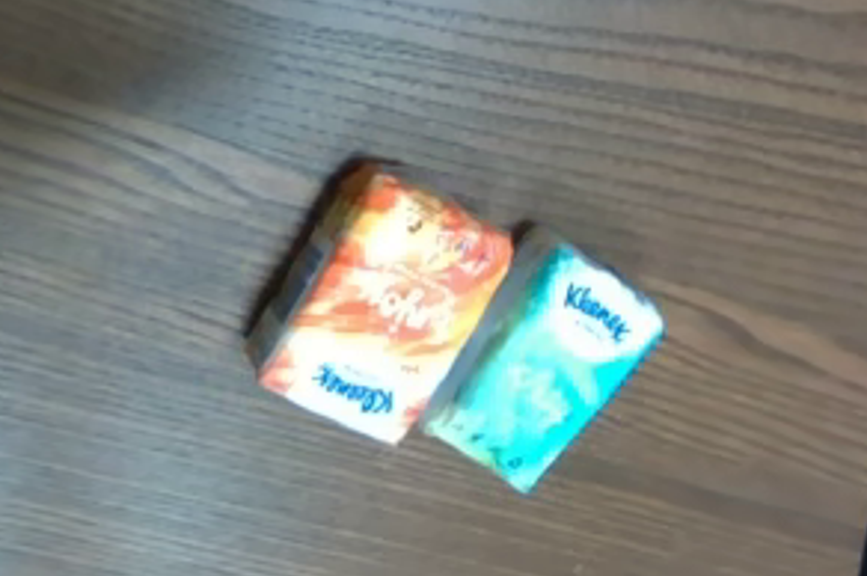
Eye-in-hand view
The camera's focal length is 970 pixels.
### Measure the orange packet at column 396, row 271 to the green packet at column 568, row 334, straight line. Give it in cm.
Roughly 6.0 centimeters in a straight line.

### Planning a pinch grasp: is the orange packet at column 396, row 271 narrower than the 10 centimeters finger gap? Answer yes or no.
yes

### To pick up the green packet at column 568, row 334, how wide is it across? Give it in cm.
Roughly 4.7 centimeters.

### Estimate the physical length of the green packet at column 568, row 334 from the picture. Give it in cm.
Looks like 7.4 centimeters.

